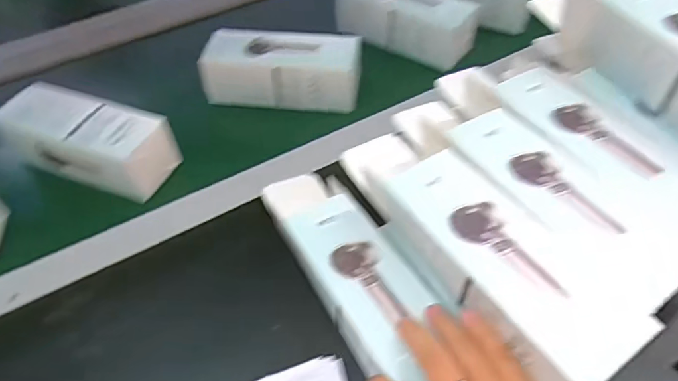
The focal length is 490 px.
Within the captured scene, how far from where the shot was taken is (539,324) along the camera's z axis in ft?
0.861

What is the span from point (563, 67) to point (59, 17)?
1.280 metres

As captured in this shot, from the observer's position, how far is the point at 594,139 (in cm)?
34.3

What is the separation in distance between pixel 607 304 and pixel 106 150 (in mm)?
404

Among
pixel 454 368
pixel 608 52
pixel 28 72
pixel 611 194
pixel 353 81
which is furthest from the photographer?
pixel 28 72

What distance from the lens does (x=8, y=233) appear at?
462 millimetres

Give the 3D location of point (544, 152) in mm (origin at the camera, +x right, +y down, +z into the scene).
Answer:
(139, -26, 332)

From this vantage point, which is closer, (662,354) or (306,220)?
(306,220)

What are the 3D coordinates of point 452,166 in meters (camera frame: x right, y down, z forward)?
(0.076, -0.016, 0.327)

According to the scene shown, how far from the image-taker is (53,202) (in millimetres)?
521

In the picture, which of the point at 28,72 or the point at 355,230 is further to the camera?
the point at 28,72

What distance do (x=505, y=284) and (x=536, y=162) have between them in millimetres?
97

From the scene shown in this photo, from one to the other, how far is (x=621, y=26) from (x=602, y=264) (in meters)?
0.168

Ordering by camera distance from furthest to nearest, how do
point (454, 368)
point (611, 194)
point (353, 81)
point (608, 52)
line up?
point (353, 81) > point (608, 52) > point (611, 194) > point (454, 368)

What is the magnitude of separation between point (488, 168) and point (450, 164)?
0.025 m

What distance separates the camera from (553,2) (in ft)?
1.295

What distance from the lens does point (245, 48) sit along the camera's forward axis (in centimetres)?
52.9

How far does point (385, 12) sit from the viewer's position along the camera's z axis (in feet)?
1.909

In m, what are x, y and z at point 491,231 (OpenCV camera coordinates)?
(0.091, 0.025, 0.294)

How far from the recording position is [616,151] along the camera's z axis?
1.088ft

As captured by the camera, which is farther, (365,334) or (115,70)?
(115,70)

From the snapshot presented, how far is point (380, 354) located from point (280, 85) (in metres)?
0.317

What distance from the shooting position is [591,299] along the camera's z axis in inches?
10.56
